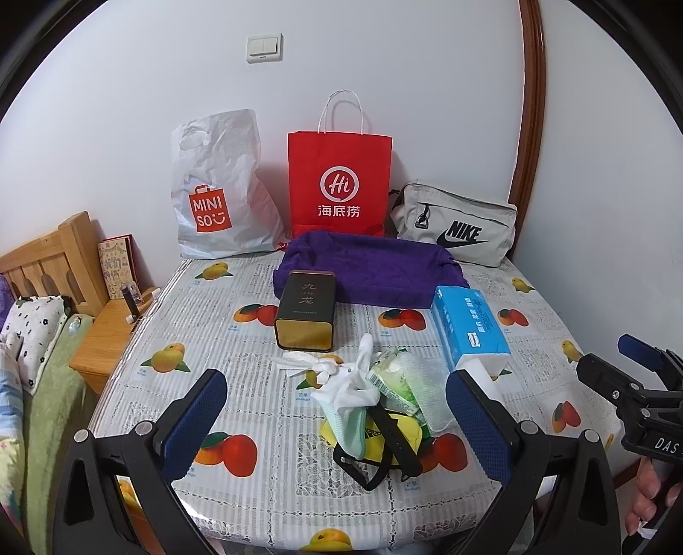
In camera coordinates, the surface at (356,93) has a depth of 52.4cm.
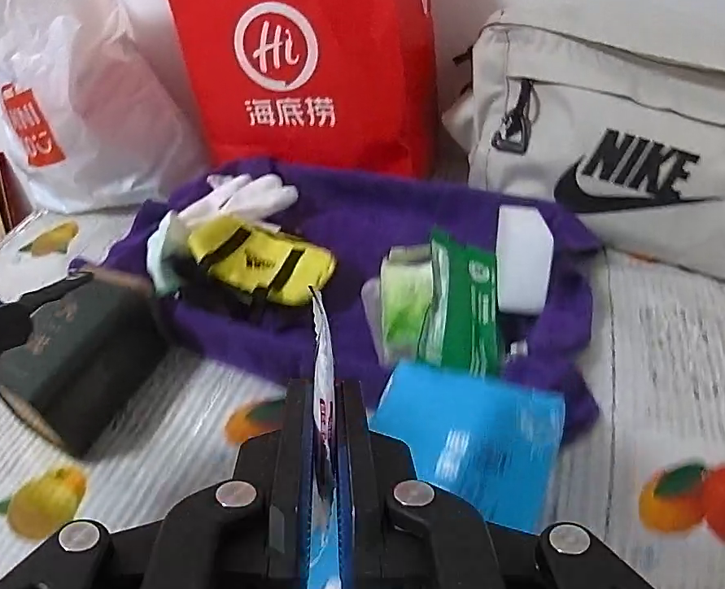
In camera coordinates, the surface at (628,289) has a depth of 35.2cm.
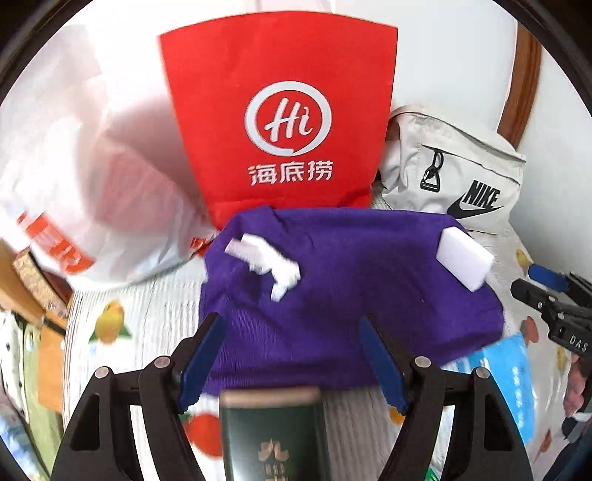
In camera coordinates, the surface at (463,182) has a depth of 26.2cm.
